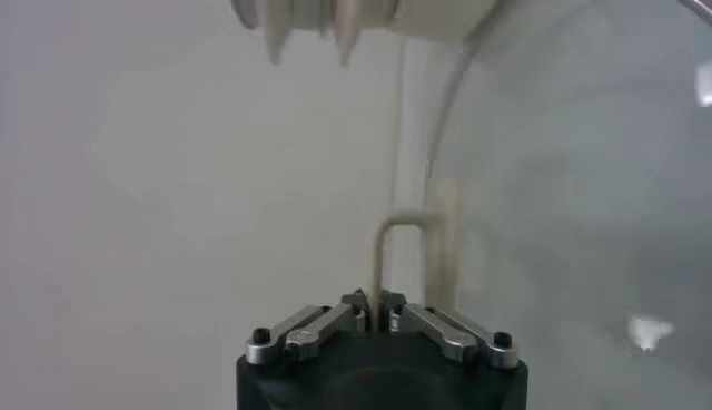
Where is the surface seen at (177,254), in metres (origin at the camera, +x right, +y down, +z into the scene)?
(-0.303, 0.080, 0.611)

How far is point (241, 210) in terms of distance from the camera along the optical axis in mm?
618

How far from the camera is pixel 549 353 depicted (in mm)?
244

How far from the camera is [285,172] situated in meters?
0.623

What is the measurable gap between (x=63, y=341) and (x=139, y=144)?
34.9cm

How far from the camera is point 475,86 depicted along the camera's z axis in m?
0.357

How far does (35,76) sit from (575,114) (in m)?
0.750

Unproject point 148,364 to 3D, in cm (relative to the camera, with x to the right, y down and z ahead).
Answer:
(-35.5, 26.8, 61.5)

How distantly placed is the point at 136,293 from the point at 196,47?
1.377 ft

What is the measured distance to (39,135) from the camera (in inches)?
22.79

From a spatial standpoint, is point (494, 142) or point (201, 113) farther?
point (201, 113)

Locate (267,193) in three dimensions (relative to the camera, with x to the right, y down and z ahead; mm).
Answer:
(-153, -22, 621)

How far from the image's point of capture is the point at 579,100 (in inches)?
8.85

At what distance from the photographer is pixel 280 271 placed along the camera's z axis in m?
0.630

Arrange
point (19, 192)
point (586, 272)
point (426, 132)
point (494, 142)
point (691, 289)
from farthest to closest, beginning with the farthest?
point (19, 192) > point (426, 132) > point (494, 142) > point (586, 272) > point (691, 289)

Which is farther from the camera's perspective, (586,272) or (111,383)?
(111,383)

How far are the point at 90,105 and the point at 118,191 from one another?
143 millimetres

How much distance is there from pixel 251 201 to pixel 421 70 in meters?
0.340

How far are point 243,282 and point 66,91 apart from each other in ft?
1.365

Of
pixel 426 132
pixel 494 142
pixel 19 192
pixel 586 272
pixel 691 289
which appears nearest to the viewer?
pixel 691 289

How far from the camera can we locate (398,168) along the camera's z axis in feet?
2.031

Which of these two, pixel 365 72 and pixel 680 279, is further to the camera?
pixel 365 72

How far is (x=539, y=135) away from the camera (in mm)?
261
